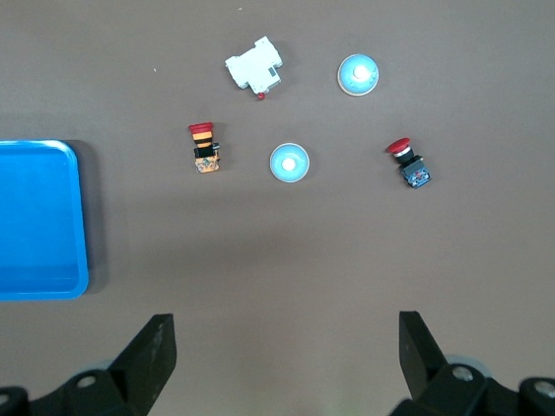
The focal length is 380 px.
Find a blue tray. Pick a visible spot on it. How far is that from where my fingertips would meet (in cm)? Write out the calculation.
Where the fingertips would meet: pixel (286, 319), depth ≈ 16.4 cm
Blue tray: pixel (40, 263), depth ≈ 64.7 cm
Ahead = object depth − fingertip depth = 64.7 − 16.4 = 48.3 cm
Right of the fingertips ≈ -45.3 cm
Down from the fingertips ≈ 8.2 cm
Total distance = √(ahead² + right² + down²) = √(48.3² + (-45.3)² + 8.2²) = 66.7 cm
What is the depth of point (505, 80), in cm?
61.4
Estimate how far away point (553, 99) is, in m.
0.62
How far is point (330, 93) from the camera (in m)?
0.62
